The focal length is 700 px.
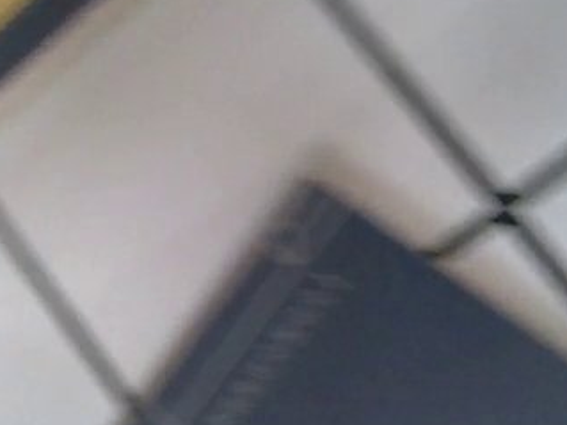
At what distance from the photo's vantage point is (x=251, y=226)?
0.167 metres

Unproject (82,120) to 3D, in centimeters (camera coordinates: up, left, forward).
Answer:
(2.3, 5.1, 17.4)

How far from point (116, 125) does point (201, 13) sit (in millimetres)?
34

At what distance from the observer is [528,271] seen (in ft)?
0.517

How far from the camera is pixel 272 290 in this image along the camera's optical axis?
158 mm

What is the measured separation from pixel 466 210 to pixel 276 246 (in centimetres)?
4.2

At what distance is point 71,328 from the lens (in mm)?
175

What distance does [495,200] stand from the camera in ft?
0.520

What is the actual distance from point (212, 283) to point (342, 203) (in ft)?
0.123

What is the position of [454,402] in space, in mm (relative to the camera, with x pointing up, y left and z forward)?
(-40, -36, 152)

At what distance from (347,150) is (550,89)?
0.043 meters

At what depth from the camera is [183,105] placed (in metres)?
0.169

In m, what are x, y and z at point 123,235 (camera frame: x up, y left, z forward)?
(-0.006, 0.040, 0.173)

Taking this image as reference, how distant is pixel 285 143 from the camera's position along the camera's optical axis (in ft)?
0.544

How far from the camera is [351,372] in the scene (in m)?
0.156

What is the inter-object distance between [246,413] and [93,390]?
43 mm

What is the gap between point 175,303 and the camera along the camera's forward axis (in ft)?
0.560

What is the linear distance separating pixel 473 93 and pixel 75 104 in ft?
0.309
